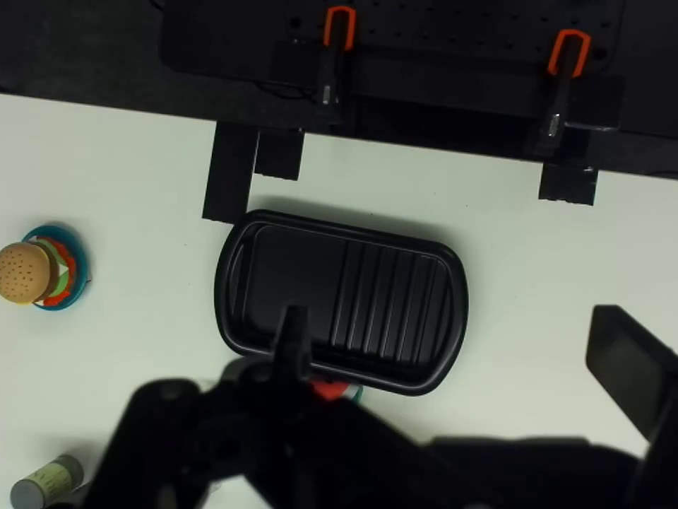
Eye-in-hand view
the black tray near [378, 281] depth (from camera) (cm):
53.4
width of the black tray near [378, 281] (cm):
15.1
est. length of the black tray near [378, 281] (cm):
25.9
